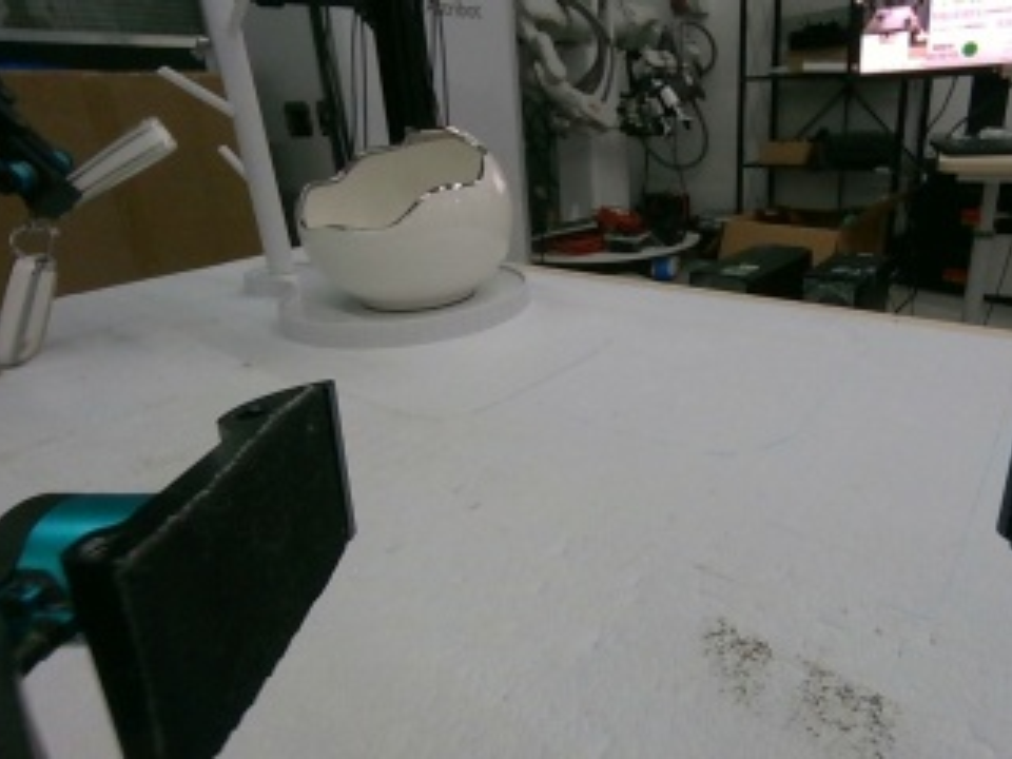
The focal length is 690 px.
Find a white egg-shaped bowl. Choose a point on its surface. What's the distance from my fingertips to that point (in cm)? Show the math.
Where the fingertips would meet: pixel (654, 419), depth ≈ 11.2 cm
White egg-shaped bowl: pixel (406, 219), depth ≈ 38.2 cm
Ahead = object depth − fingertip depth = 38.2 − 11.2 = 27.0 cm
Right of the fingertips ≈ -11.6 cm
Down from the fingertips ≈ -9.5 cm
Distance = √(ahead² + right² + down²) = √(27.0² + (-11.6)² + (-9.5)²) = 30.9 cm
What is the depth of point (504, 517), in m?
0.23
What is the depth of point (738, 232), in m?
2.35
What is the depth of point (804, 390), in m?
0.32
